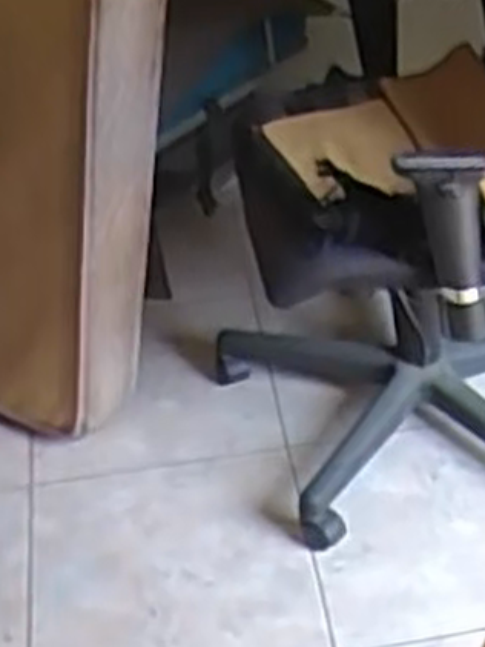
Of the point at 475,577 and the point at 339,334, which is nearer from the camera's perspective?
the point at 475,577

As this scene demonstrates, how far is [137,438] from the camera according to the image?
2.045m

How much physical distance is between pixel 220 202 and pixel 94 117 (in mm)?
796

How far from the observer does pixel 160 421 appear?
2090 mm

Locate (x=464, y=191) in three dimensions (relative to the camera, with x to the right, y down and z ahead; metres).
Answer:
(0.272, -0.162, 1.480)

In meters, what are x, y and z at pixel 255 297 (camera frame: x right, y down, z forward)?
(0.024, -0.048, 2.250)

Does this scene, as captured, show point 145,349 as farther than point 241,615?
Yes

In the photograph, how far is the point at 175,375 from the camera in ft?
7.125

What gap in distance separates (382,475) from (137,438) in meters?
0.405

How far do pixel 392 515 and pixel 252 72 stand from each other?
925mm

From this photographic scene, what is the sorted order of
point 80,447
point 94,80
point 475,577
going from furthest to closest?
point 80,447 > point 475,577 > point 94,80

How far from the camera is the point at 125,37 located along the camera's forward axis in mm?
1639

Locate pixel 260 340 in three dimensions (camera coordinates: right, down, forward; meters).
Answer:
(0.031, 0.028, 2.107)

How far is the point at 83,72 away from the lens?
165.1cm

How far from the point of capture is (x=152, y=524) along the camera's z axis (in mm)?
1875

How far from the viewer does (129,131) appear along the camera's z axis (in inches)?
70.57

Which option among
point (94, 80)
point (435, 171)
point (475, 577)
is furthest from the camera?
point (475, 577)

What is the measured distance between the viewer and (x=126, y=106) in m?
1.747

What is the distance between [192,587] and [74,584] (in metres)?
0.167

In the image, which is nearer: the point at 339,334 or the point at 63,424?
the point at 63,424

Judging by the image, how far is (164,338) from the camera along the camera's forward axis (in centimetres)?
221.5

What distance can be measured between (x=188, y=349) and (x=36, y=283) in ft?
1.217

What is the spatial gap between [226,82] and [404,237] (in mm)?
914
